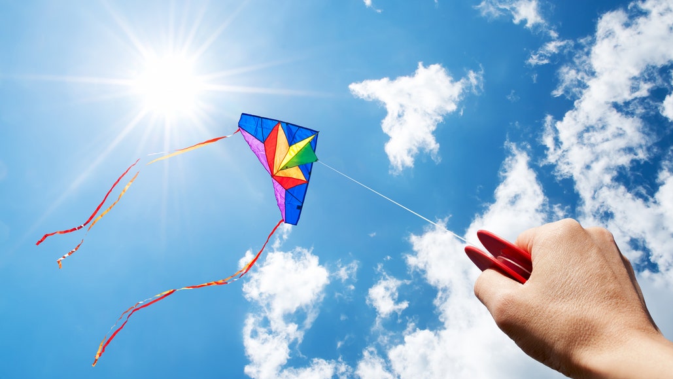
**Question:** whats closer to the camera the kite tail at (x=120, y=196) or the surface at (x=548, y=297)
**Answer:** the surface at (x=548, y=297)

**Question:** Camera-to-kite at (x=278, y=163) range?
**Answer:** 383.7cm

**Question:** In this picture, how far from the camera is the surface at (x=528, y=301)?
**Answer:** 117.5cm

